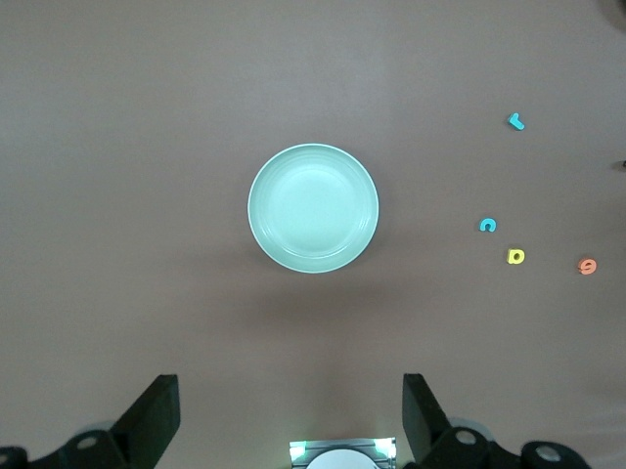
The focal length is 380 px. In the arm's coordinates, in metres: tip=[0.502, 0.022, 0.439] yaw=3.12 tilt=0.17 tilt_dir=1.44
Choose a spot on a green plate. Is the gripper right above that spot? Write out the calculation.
Green plate: pixel (314, 199)
Going straight down, the gripper lands at: (314, 208)
Offset right in the image ≈ 0.001 m
Offset up in the image ≈ 0.012 m
Image right, in the arm's axes = (cos(yaw), sin(yaw)) = (cos(3.12), sin(3.12)) = (-1.000, 0.022)
Image up, in the arm's axes = (-sin(yaw), cos(yaw)) = (-0.022, -1.000)
Move = offset right × image right + offset up × image up = 0.001 × (-1.000, 0.022) + 0.012 × (-0.022, -1.000) = (-0.001, -0.012) m
Goal = tip + move = (0.502, 0.022) + (-0.001, -0.012) = (0.501, 0.010) m
Length of the move = √((-0.001)² + (-0.012)²) = 0.012 m
Lined up (within 0.02 m)? 0.012 < 0.02, so yes
